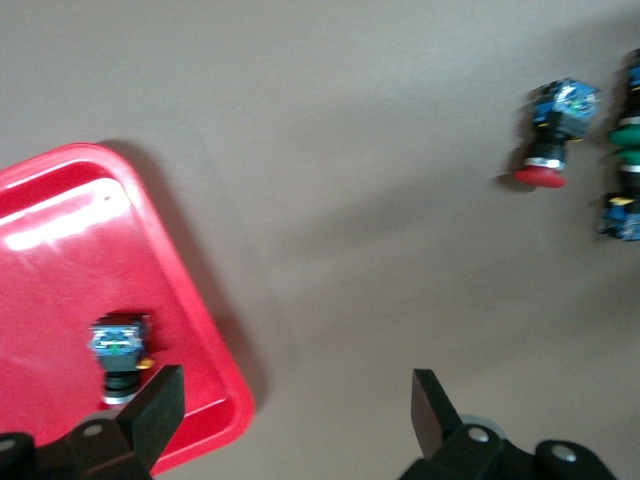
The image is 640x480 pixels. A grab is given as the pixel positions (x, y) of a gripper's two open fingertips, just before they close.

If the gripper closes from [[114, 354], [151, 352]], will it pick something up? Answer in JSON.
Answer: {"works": false, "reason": "too_narrow"}

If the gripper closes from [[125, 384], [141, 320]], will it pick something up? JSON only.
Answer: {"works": false, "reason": "too_narrow"}

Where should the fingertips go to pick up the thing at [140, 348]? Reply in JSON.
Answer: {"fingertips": [[119, 302], [141, 398]]}

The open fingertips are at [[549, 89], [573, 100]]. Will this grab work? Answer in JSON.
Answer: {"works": false, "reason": "too_narrow"}

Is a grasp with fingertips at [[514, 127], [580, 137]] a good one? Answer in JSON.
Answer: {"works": true}

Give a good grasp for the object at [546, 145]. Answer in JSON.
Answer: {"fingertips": [[515, 125], [572, 147]]}

